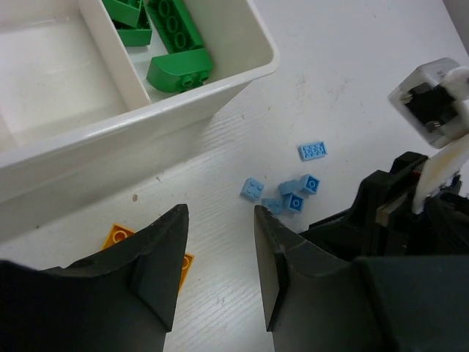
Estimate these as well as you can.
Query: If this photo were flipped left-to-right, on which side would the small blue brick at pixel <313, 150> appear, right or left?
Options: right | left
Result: left
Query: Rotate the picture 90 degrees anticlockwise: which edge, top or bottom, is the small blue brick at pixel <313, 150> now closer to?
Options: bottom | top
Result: top
